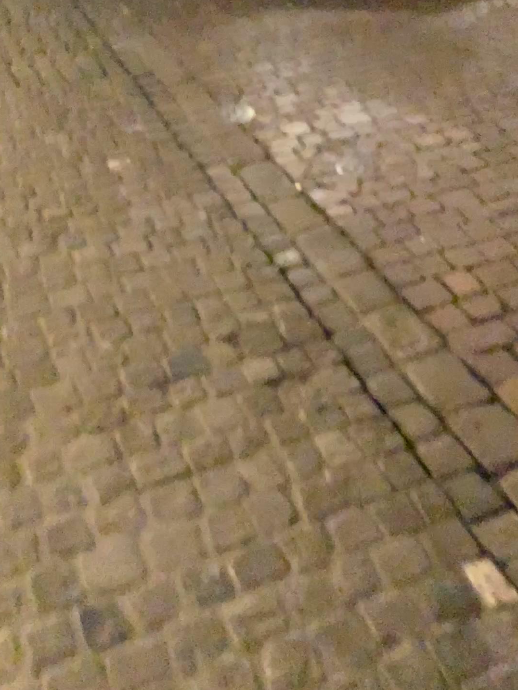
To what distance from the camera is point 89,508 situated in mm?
1570

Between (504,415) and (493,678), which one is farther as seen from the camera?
(504,415)

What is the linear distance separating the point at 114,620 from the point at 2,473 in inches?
17.9

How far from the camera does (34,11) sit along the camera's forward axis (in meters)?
4.59

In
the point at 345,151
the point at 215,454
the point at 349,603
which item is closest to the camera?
the point at 349,603

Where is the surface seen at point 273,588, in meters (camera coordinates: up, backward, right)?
(-0.44, -1.42, 0.03)

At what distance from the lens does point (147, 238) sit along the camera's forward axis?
2417mm

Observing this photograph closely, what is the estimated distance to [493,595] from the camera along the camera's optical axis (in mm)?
1399

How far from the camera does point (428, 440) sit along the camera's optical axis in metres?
1.71

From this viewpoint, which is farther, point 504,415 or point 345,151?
point 345,151

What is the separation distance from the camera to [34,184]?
2741 millimetres

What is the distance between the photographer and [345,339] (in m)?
2.00

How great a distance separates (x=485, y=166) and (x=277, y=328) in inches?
46.4

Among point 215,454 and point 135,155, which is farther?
point 135,155

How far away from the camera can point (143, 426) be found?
1.75 metres

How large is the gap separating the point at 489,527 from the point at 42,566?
0.85m

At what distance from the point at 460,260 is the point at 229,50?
217cm

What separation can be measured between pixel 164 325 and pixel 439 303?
742mm

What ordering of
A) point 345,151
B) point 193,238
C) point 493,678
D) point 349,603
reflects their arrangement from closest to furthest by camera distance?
point 493,678 → point 349,603 → point 193,238 → point 345,151

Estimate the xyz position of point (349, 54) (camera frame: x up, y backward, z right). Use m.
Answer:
(1.44, -3.74, 0.44)

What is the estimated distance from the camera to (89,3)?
470cm

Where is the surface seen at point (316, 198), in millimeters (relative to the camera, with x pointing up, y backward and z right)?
(494, -2586, 194)

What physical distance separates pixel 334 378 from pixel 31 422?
708 mm
